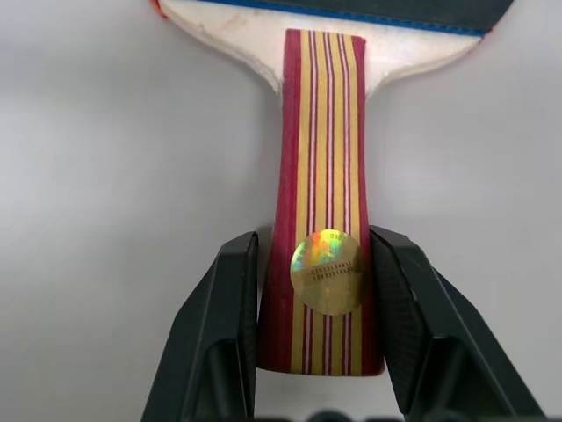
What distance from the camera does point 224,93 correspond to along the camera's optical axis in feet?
0.376

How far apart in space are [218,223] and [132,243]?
0.087 ft

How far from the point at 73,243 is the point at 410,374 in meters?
0.097

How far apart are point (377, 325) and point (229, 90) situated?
0.277 feet

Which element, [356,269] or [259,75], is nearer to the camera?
[356,269]

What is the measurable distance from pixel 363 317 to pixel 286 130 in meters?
0.051

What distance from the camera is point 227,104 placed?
0.114m

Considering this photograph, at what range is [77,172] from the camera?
0.108m

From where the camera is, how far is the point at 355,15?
0.113m

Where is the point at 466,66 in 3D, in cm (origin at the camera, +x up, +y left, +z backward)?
(5.2, -6.9, -12.4)

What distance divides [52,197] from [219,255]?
0.065 metres

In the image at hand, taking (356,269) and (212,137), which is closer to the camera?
(356,269)

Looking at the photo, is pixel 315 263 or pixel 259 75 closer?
pixel 315 263

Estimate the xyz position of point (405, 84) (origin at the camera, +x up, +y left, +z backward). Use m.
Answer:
(0.044, -0.045, -0.120)

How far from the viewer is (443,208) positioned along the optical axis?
11.4 cm

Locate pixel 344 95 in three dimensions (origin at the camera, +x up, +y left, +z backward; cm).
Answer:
(3.2, -1.9, -9.5)

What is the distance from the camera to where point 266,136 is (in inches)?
4.45

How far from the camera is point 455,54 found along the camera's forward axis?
0.383 ft

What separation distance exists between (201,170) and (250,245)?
38 millimetres

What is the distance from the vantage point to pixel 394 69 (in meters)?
0.109

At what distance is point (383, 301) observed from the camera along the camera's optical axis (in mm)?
80
